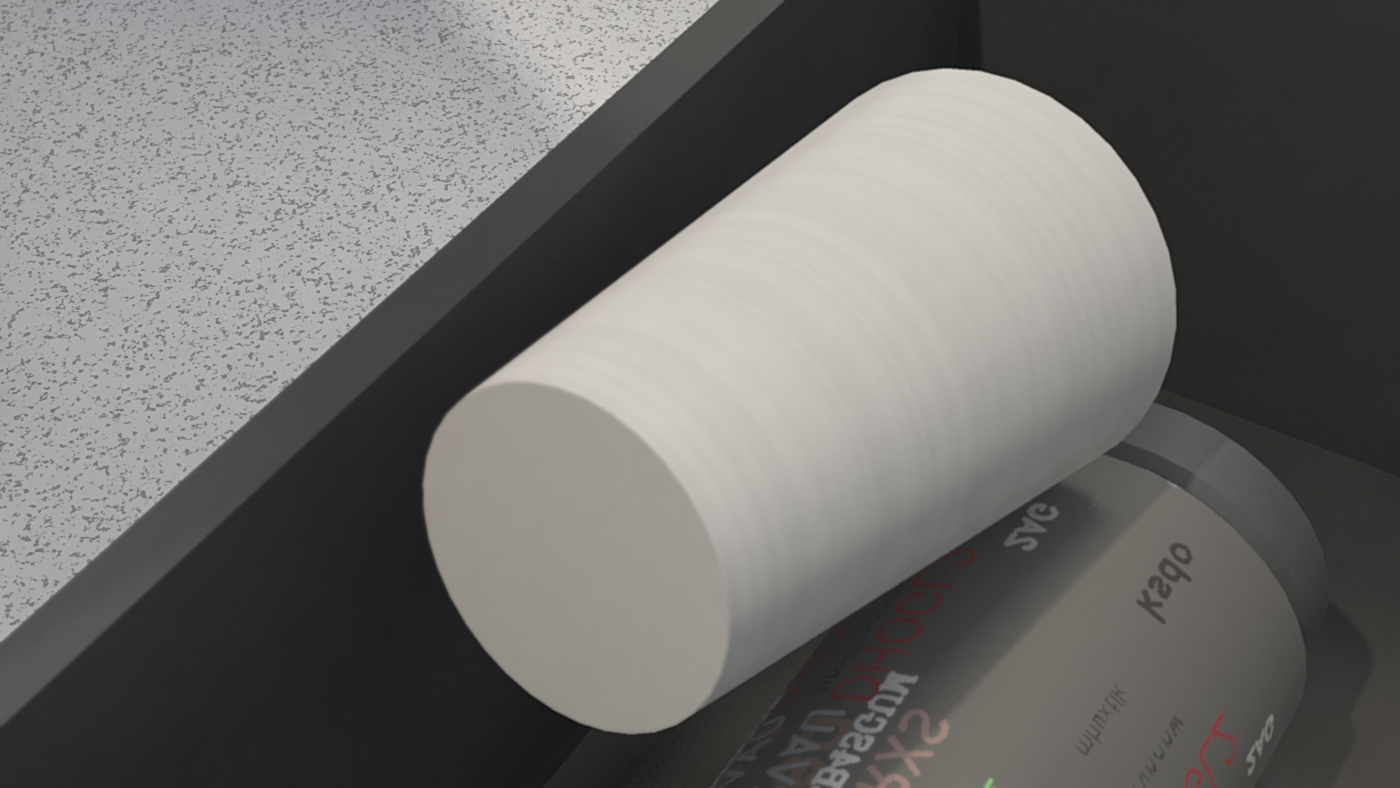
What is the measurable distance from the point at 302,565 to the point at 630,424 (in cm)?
6.7

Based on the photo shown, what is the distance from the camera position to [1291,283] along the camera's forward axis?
1.351 feet

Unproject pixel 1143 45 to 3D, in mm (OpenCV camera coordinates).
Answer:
(84, -66, 397)

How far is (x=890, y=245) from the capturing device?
27.4 cm

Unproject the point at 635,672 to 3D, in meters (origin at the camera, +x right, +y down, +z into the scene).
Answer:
(-0.008, 0.034, 0.255)

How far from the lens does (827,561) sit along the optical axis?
0.26m

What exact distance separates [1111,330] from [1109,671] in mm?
51

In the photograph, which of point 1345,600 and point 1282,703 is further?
point 1345,600

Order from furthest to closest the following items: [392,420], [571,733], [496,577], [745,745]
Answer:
[571,733] > [745,745] > [392,420] > [496,577]

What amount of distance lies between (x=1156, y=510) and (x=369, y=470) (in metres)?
0.12

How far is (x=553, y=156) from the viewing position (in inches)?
12.56

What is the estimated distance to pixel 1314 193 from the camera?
0.40 metres

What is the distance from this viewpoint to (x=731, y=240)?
27.3cm

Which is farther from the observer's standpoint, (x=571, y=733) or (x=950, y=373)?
(x=571, y=733)

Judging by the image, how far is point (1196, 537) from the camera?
32.6 cm

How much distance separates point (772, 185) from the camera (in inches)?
11.35

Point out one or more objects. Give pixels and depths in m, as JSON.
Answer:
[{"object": "cup", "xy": [803, 399], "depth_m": 0.253}]

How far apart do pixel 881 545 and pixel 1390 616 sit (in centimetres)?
17.5
